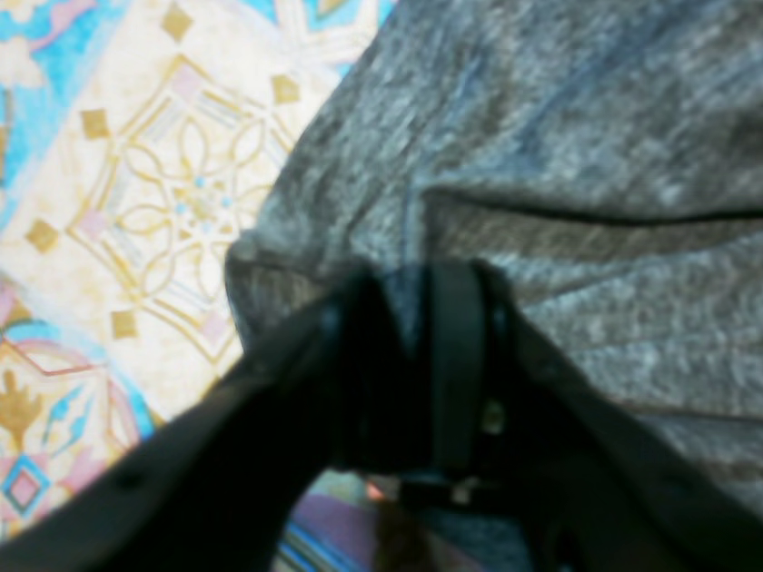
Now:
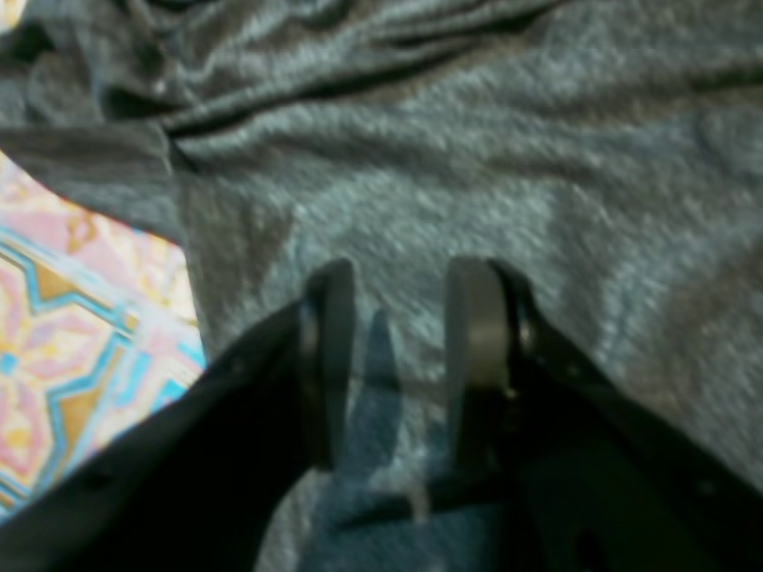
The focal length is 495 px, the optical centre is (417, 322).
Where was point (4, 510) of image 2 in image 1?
out of view
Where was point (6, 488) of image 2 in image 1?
out of view
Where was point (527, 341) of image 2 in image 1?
on the gripper
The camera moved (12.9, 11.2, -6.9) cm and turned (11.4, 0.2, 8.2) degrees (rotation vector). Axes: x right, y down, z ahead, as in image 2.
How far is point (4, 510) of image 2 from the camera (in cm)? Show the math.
Same point in image 1: out of view, so can't triangulate
Estimated depth ≈ 17.7 cm
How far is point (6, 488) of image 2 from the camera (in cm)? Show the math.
Same point in image 1: out of view, so can't triangulate
Estimated depth ≈ 17.7 cm
